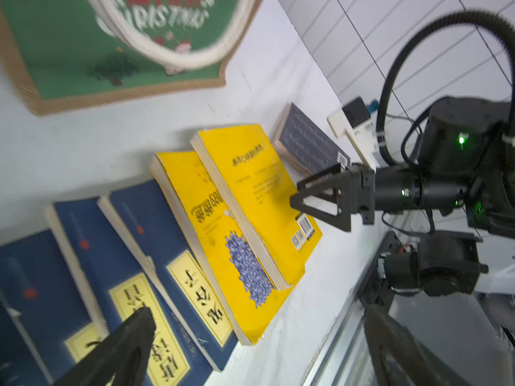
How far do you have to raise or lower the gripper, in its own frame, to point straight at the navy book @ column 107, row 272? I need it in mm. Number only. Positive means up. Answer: -46
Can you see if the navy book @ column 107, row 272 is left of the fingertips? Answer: yes
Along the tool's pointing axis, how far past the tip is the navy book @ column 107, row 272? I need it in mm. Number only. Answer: 69
